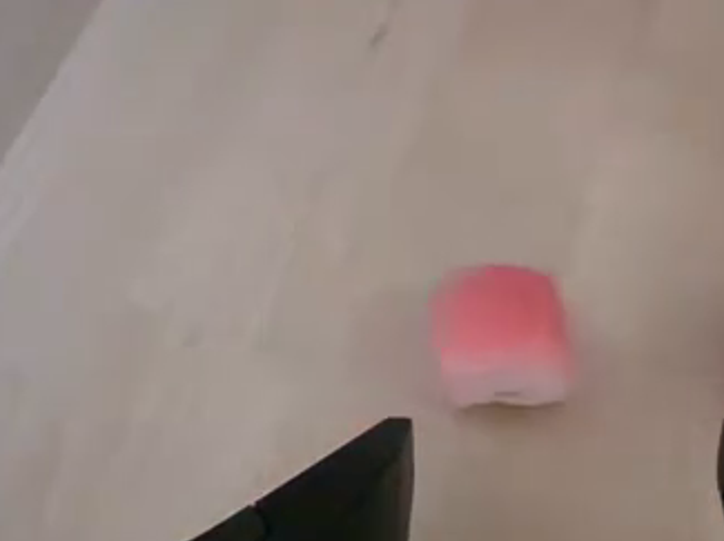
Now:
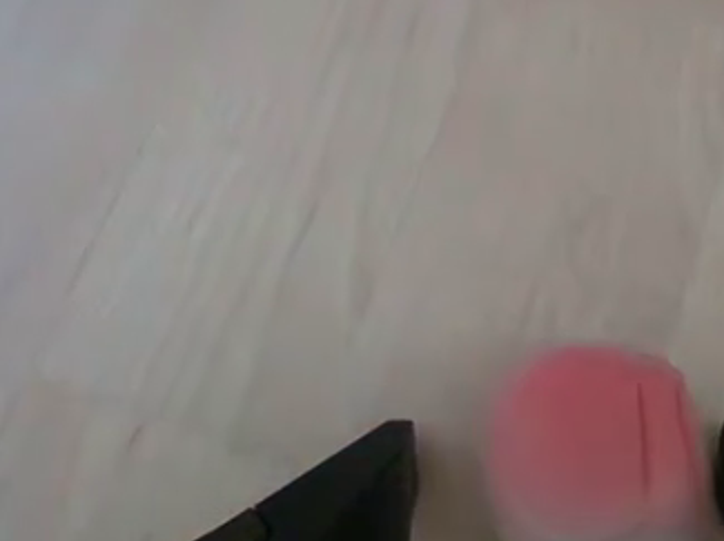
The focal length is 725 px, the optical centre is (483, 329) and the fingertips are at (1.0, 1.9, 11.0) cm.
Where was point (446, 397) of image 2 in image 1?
[403, 313]
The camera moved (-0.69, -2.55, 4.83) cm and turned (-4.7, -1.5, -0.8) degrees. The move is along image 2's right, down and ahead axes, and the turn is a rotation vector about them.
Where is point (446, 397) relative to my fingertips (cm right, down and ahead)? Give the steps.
Match in image 1: (403, 313)
Lens distortion: small
Without the rotation = (403, 313) rotated by (4.7, 1.5, 0.8) degrees = (422, 252)
Parallax in y = 252 - 397 = -145 px
Pixels from centre = 252 - 329 = -77 px
Depth = (focal length × move down - pixels from centre × move ahead) / parallax = (725 × (-2.55) - (-77) × 4.83) / (-145) = (-1848.75 - (-371.91)) / (-145) = -1476.84 / (-145) = 10.2 cm
Right of the camera = (x - centre x) × depth / focal length = (446 - 483) × 10.2 / 725 = -0.5 cm
Down from the camera = (y - centre y) × depth / focal length = (397 - 329) × 10.2 / 725 = 1.0 cm
From the fingertips = (right, down, depth) - fingertips = (-0.5, 1.0, 10.2) - (1.0, 1.9, 11.0) = (-1.5, -0.9, -0.8) cm
Between the fingers? maybe
